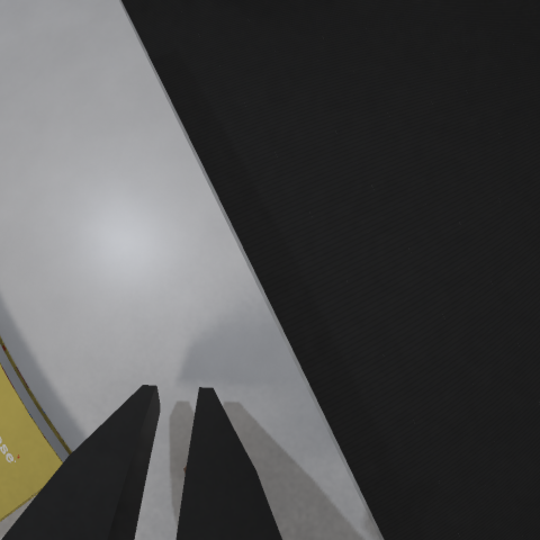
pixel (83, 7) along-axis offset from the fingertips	0.193 meters
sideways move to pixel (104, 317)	0.043 meters left
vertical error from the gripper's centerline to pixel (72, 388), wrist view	0.012 meters down
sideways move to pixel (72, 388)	0.060 meters left
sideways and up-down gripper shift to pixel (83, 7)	0.114 meters left; 0.235 meters up
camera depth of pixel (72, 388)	0.159 meters
